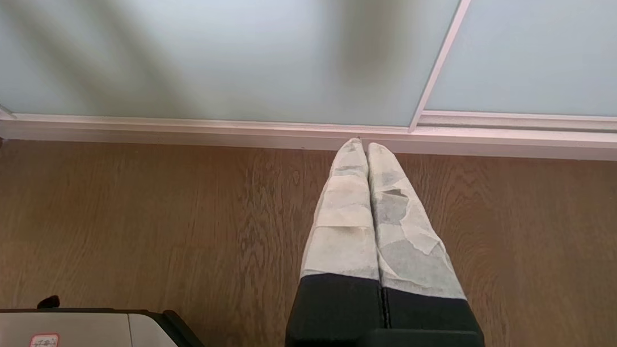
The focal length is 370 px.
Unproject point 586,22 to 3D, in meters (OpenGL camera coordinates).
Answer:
(0.370, 0.201, -0.461)

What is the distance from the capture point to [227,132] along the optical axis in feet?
2.570

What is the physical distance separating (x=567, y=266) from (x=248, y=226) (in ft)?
2.210

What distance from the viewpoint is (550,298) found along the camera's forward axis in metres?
0.709

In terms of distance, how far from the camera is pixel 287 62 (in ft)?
1.899

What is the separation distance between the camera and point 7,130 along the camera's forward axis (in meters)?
0.825

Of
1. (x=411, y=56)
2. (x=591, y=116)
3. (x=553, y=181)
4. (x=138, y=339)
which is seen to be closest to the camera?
(x=138, y=339)

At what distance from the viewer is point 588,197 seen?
783 mm

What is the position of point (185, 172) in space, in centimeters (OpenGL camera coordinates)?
(-26.7, 0.2, -81.2)

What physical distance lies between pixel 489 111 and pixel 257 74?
431 mm

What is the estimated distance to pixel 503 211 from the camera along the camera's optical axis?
2.525 ft

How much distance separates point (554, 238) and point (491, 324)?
240 millimetres

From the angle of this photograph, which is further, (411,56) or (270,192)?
(270,192)

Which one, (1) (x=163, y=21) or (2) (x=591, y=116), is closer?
(1) (x=163, y=21)

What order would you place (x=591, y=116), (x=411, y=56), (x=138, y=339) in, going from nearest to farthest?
(x=138, y=339)
(x=411, y=56)
(x=591, y=116)

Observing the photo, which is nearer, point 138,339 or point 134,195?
point 138,339

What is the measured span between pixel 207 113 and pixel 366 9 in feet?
1.283

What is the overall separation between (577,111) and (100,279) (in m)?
0.973

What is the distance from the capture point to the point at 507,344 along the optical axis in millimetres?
679

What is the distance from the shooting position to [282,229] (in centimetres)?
75.6

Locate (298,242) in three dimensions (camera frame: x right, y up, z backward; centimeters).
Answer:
(-1.9, -14.1, -74.7)

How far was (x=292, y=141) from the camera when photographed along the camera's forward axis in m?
0.802

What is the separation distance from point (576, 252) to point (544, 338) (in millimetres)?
199
